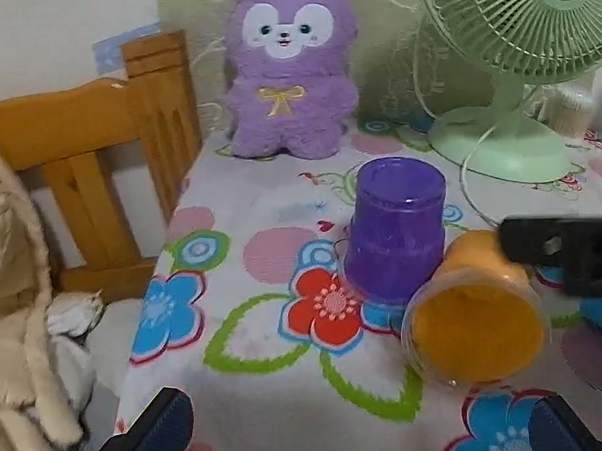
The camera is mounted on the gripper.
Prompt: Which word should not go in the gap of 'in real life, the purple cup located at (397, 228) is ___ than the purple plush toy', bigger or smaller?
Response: bigger

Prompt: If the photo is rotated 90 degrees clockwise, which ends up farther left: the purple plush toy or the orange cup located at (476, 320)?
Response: the orange cup

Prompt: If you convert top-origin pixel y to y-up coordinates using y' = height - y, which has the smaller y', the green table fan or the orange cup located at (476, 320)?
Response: the orange cup

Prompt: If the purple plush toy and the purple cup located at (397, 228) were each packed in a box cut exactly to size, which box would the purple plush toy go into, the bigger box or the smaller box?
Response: the bigger box

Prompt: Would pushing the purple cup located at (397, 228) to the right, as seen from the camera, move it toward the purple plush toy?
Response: no

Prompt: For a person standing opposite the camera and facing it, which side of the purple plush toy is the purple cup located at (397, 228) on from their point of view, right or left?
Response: left

